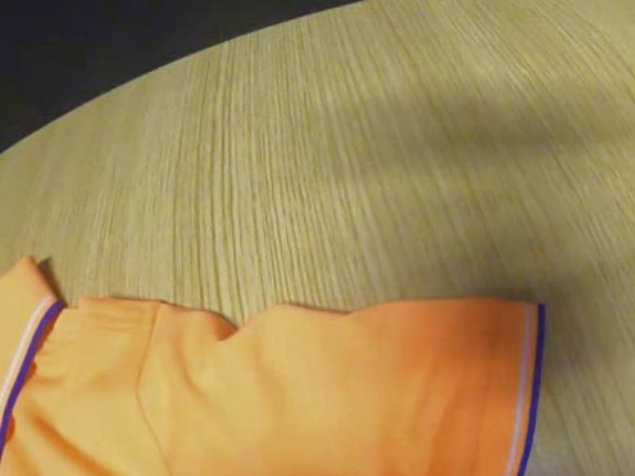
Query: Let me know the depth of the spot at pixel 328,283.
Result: I'd estimate 0.177 metres.
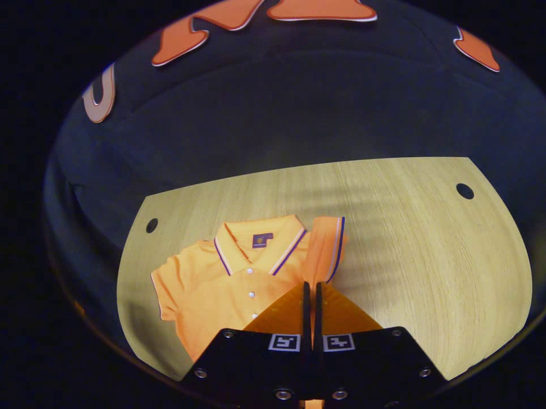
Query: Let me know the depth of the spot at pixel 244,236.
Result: I'd estimate 0.338 metres.
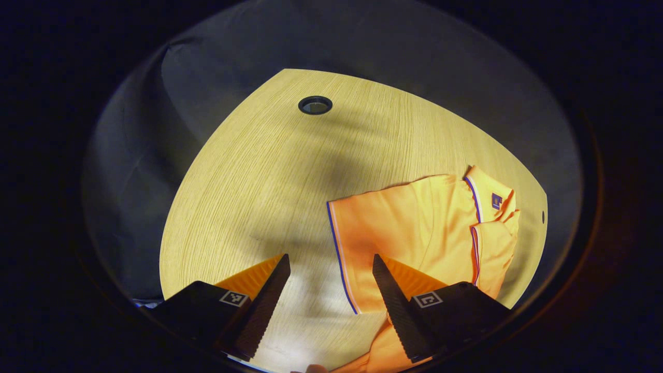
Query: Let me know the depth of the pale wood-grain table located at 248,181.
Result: I'd estimate 0.192 metres.
